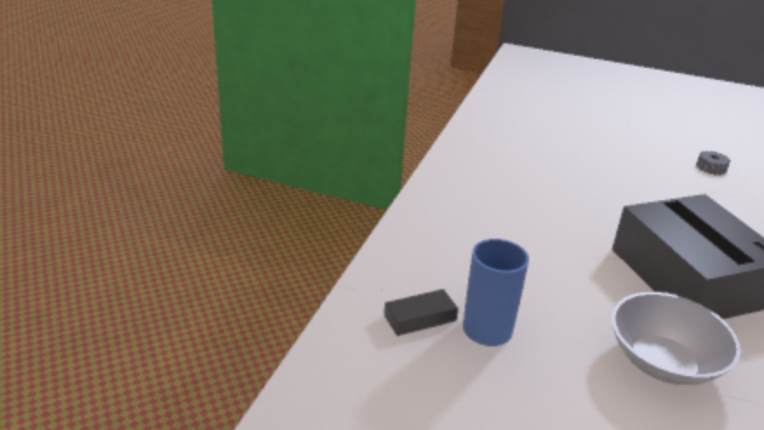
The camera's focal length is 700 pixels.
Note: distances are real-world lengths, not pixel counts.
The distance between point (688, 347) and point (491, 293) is 20 cm.
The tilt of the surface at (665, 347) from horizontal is 1°.
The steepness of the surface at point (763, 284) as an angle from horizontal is 90°.
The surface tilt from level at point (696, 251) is 0°.
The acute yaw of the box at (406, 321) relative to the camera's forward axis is 65°.
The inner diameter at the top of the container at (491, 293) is 4 cm.
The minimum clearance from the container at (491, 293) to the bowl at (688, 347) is 8 cm.
